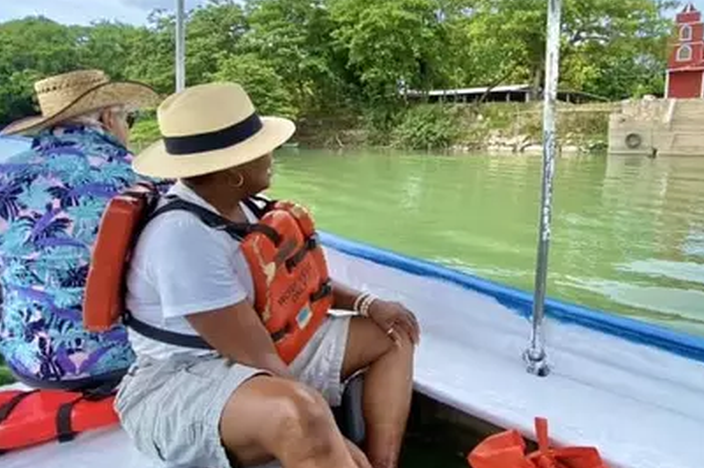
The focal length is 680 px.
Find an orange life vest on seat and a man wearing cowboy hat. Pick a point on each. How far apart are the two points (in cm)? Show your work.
Orange life vest on seat: pixel (261, 248), depth ≈ 144.2 cm
Man wearing cowboy hat: pixel (48, 233), depth ≈ 154.3 cm
Difference in the image plane ≈ 51.3 cm
Depth difference = 154.3 - 144.2 = 10.1 cm
Straight-line distance = √(difference in the image plane² + depth difference²) = √(51.3² + 10.1²) = 52.3 cm
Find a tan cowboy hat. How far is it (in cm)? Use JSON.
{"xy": [210, 132], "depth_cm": 144.0}
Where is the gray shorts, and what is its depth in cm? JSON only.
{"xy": [203, 394], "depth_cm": 133.2}
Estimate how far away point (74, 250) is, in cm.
155.3
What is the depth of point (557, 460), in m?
1.34
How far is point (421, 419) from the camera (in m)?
1.94
